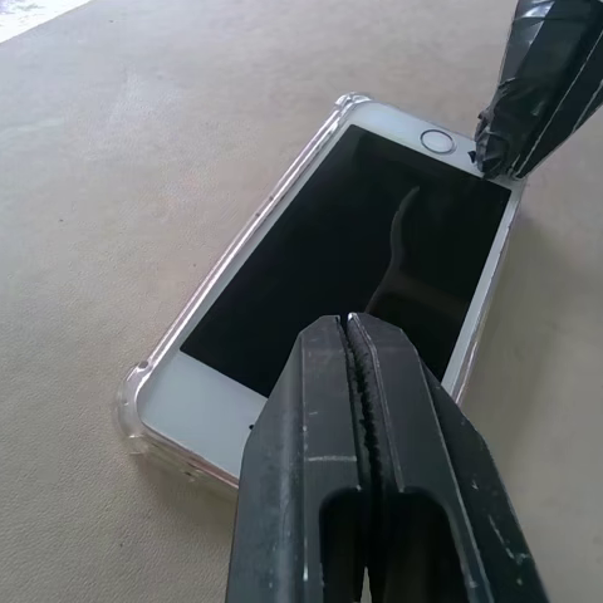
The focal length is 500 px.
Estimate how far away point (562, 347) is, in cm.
12.4
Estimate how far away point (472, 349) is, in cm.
11.7
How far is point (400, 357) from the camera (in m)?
0.08
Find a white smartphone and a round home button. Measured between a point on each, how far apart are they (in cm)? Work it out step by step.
White smartphone: pixel (383, 225), depth ≈ 13.4 cm
Round home button: pixel (437, 141), depth ≈ 15.2 cm
Gap across the image ≈ 3.5 cm
Depth gap = 15.2 - 13.4 = 1.8 cm
Straight-line distance = sqrt(gap across the image^2 + depth gap^2) = sqrt(3.5^2 + 1.8^2) = 3.9 cm
